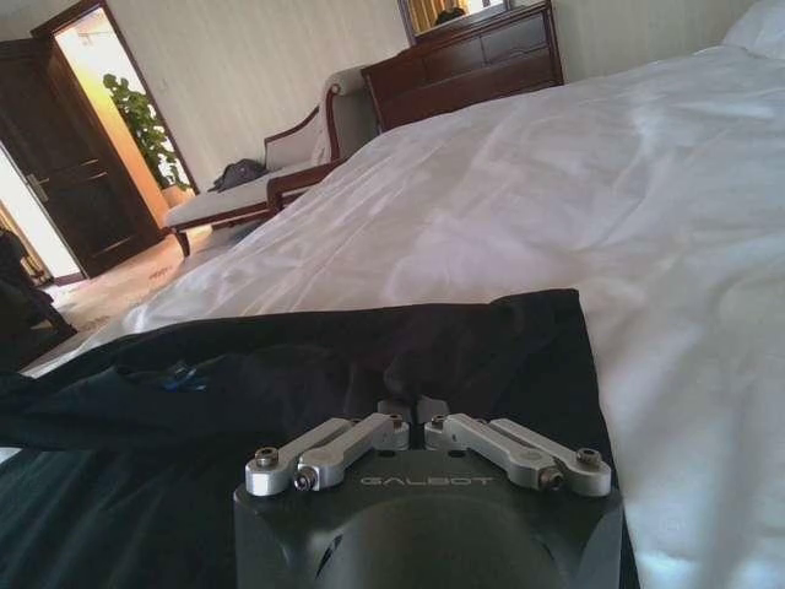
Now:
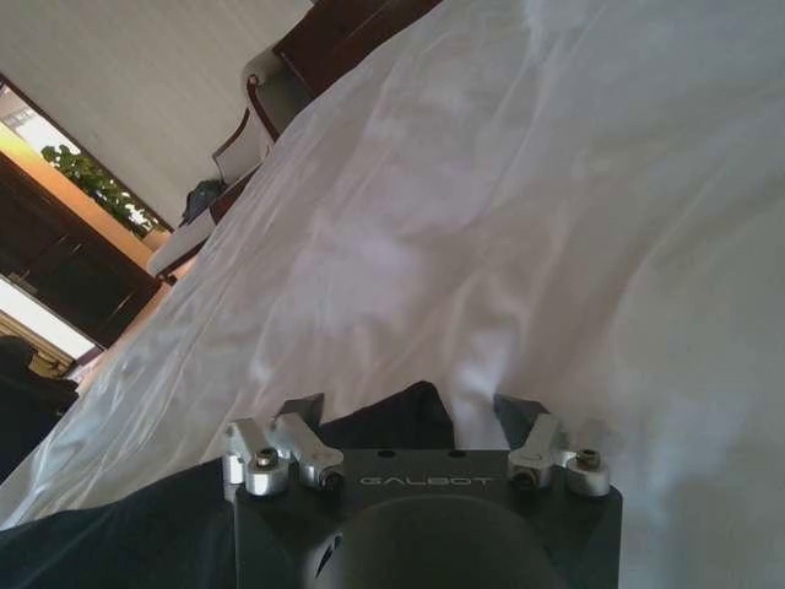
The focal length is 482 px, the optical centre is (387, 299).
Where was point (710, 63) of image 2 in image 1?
out of view
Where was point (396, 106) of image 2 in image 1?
[508, 155]
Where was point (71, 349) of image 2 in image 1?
[55, 266]
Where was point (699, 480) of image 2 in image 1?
[760, 378]
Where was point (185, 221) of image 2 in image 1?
[216, 188]
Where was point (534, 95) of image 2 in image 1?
[646, 180]
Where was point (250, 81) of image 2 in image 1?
[332, 89]
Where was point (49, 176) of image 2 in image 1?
[102, 101]
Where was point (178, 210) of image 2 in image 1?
[212, 176]
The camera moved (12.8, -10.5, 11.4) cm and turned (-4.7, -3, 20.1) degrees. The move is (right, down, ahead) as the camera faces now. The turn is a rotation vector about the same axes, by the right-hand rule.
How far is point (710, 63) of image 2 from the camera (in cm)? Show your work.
Same point in image 1: out of view, so can't triangulate
Estimated depth ~ 26.8 cm
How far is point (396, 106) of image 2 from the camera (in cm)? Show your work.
Same point in image 1: (508, 155)
Lens distortion: small
Corrected for the turn = (508, 155) rotated by (4.7, 3, -20.1) degrees = (472, 70)
Shift in x = 472 - 396 = 76 px
Pixels from centre = 472 - 387 = 85 px
Depth = (focal length * move right - pixels from centre * move ahead) / shift = (482 * 12.8 - 85 * 11.4) / 76 = (6169.6 - 969) / 76 = 5200.6 / 76 = 68.4 cm
